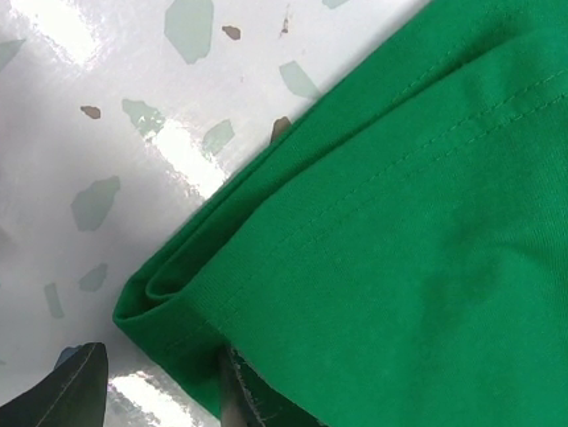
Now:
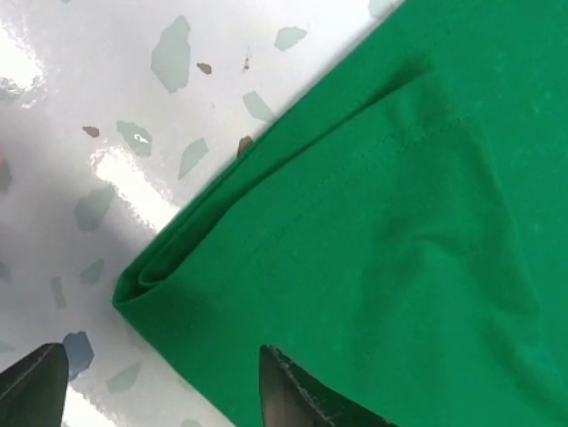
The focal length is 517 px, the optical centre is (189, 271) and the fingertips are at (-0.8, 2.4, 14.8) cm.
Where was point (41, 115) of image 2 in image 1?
[31, 92]
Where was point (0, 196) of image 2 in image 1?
out of view
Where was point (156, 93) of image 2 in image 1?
[171, 64]
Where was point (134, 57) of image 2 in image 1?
[143, 19]
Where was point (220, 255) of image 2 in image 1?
[245, 263]
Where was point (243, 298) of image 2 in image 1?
[273, 313]
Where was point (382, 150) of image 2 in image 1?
[456, 134]
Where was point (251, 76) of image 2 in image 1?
[291, 41]
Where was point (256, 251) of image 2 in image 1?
[291, 258]
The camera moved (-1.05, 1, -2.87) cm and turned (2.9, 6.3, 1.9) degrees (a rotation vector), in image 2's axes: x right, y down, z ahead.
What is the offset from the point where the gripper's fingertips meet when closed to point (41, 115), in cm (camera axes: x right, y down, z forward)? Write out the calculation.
In image 1: (31, 92)
Lens distortion: small
Without the rotation = (31, 92) rotated by (-2.9, -6.3, -1.9) degrees = (-36, 121)
Parallax in x = -36 - 41 = -77 px
Pixels from centre = -36 - 189 = -225 px
Depth = (focal length * move right - pixels from centre * move ahead) / parallax = (517 * (-1.05) - (-225) * (-2.87)) / (-77) = (-542.85 - 645.75) / (-77) = -1188.6 / (-77) = 15.4 cm
Right of the camera = (x - centre x) * depth / focal length = (41 - 189) * 15.4 / 517 = -4.4 cm
Down from the camera = (y - centre y) * depth / focal length = (115 - 271) * 15.4 / 517 = -4.6 cm
Offset = (right, down, depth) - fingertips = (-4.4, -4.6, 15.4) - (-0.8, 2.4, 14.8) = (-3.6, -7.0, 0.6) cm
Would the fingertips close on that exact spot? no
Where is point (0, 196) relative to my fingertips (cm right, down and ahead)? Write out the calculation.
In image 1: out of view, so can't triangulate
Estimated depth: about 15.6 cm
Right of the camera = (x - centre x) * depth / focal length = (0 - 189) * 15.6 / 517 = -5.7 cm
Down from the camera = (y - centre y) * depth / focal length = (196 - 271) * 15.6 / 517 = -2.3 cm
Offset = (right, down, depth) - fingertips = (-5.7, -2.3, 15.6) - (-0.8, 2.4, 14.8) = (-4.9, -4.7, 0.8) cm
Would the fingertips close on that exact spot? no
